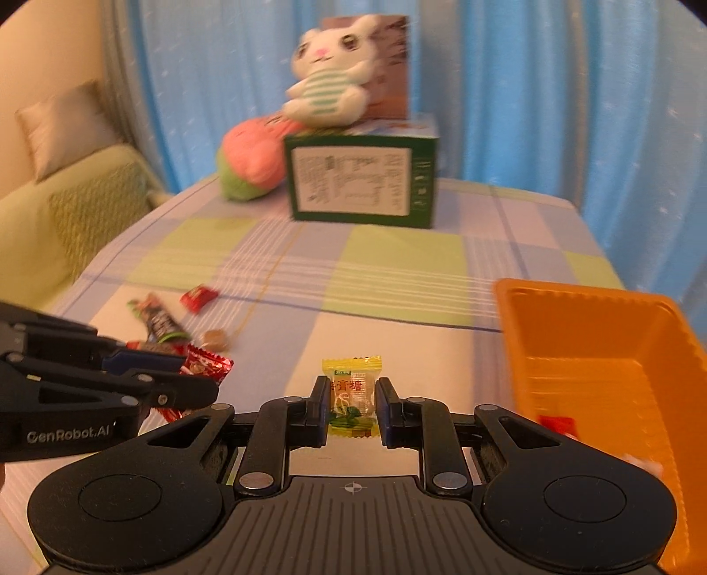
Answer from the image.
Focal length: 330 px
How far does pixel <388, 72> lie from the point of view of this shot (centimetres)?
Its depth is about 42.1 centimetres.
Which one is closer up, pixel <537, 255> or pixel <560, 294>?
It's pixel <560, 294>.
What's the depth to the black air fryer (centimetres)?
I can't see the black air fryer here.
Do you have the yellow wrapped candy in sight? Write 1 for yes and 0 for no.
1
